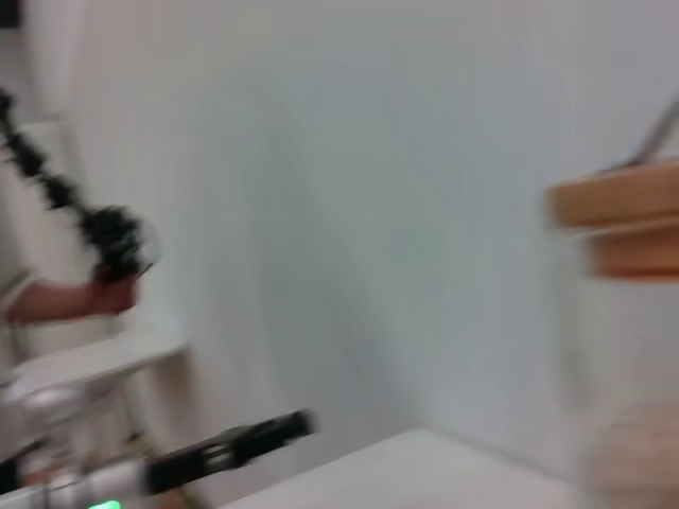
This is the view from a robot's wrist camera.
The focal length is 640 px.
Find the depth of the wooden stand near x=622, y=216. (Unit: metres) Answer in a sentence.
Looking through the camera, the wooden stand near x=622, y=216 is about 0.21 metres away.
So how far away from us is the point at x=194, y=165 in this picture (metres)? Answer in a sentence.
From where the picture was taken, the point at x=194, y=165 is about 1.56 metres away.
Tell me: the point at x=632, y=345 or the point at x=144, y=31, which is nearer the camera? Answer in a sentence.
From the camera's viewpoint, the closer of the point at x=632, y=345 and the point at x=144, y=31 is the point at x=632, y=345.
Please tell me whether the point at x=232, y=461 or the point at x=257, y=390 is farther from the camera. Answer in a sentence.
For the point at x=232, y=461 versus the point at x=257, y=390, the deeper object is the point at x=257, y=390.
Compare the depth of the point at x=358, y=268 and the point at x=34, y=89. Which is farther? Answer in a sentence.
Between the point at x=358, y=268 and the point at x=34, y=89, the greater distance from the camera belongs to the point at x=34, y=89.
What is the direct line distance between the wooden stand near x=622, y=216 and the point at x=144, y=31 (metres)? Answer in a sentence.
The vector from the wooden stand near x=622, y=216 to the point at x=144, y=31 has a length of 1.67 metres.
